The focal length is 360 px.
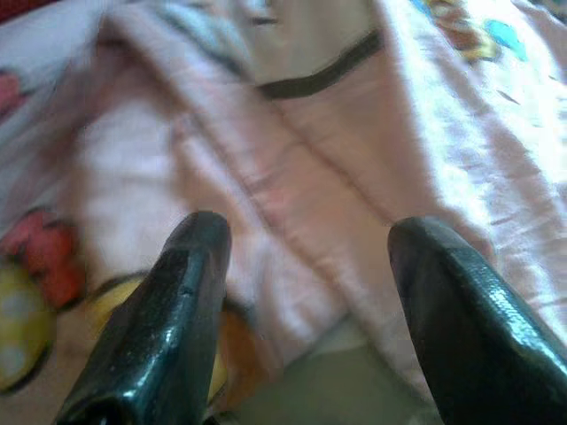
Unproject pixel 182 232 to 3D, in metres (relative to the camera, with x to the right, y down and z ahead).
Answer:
(-0.024, 0.005, 0.085)

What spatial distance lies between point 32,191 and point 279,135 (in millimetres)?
133

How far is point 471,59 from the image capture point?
0.221m

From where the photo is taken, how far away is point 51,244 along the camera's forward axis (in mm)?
170

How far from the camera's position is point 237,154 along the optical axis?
18.3 cm

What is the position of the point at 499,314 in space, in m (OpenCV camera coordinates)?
(0.036, 0.017, 0.059)

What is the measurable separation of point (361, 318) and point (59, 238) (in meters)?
0.152

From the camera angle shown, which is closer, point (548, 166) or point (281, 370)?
point (281, 370)

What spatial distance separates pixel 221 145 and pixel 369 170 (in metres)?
0.082

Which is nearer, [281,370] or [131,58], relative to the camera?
[281,370]

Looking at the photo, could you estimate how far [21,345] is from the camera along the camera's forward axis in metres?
0.163

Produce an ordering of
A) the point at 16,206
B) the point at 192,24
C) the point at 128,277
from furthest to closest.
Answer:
the point at 192,24, the point at 16,206, the point at 128,277

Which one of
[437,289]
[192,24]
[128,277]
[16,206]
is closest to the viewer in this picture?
[437,289]

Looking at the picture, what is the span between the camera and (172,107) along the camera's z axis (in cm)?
18.7

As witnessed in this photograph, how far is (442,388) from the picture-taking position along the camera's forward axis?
0.072m

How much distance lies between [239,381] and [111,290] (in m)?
0.068

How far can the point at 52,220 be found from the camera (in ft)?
0.566

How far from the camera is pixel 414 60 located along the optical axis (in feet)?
0.642

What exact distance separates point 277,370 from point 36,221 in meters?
0.138

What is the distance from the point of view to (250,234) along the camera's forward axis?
16.7cm

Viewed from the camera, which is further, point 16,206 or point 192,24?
point 192,24

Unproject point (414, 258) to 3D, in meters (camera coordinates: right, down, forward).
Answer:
(0.032, 0.011, 0.087)

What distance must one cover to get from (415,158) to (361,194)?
0.034 m
